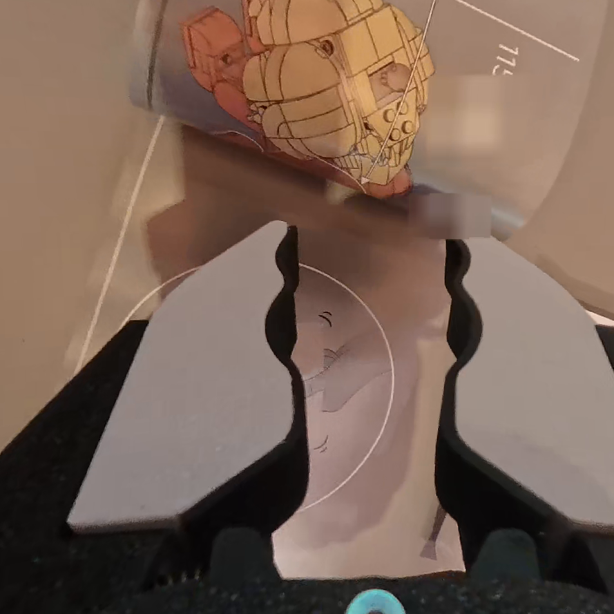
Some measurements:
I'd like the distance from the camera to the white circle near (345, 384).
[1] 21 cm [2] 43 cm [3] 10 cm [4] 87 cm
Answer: 1
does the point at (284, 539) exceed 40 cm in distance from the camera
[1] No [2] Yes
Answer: 1
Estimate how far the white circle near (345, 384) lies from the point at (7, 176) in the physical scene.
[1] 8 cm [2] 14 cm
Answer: 2
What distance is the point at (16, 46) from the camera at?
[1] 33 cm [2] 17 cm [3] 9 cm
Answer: 2
